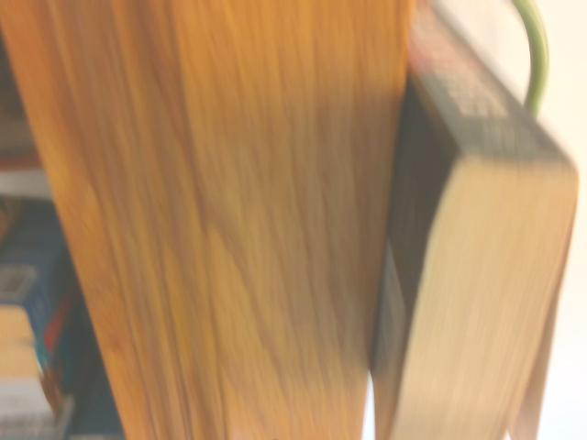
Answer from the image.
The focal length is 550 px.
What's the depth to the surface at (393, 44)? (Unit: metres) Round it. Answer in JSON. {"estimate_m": 0.14}
